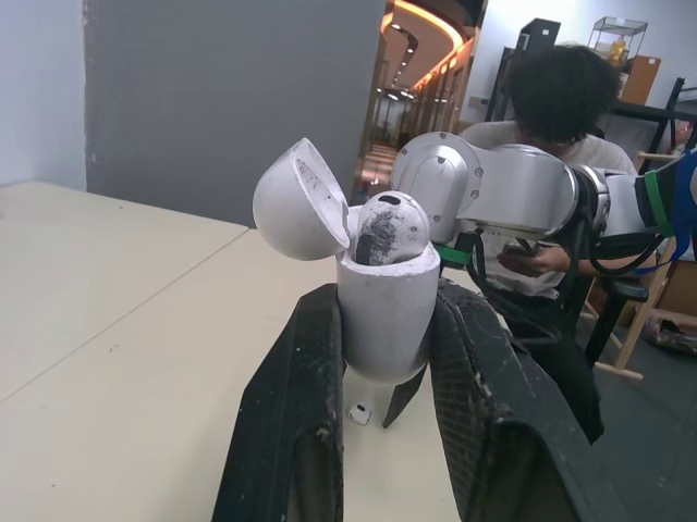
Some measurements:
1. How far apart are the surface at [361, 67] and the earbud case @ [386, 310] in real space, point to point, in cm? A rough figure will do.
74 cm.
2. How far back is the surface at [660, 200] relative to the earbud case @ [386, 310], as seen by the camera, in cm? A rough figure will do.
21 cm.
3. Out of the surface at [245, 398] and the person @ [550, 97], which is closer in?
The surface at [245, 398].
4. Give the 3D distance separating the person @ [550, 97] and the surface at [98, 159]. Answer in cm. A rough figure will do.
91 cm.
